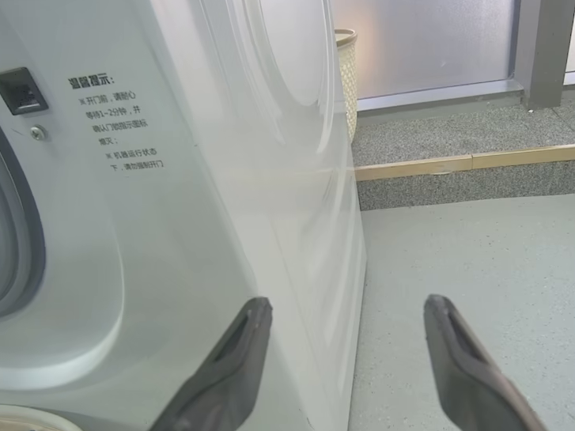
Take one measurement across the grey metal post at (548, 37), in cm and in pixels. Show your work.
Actual span: about 12.9 cm
Edge pixels: (516, 36), (570, 39)
Apparent span = sqrt((570 - 516)^2 + (39 - 36)^2) = 54 px
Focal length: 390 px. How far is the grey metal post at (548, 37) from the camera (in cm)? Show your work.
Depth = focal length * actual span / apparent span = 390 * 12.9 / 54 = 93.2 cm
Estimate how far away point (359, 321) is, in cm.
66.4
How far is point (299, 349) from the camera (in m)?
0.321
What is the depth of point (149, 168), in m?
0.197
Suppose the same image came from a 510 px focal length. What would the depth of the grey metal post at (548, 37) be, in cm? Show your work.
Depth = focal length * actual span / apparent span = 510 * 12.9 / 54 = 121.8 cm
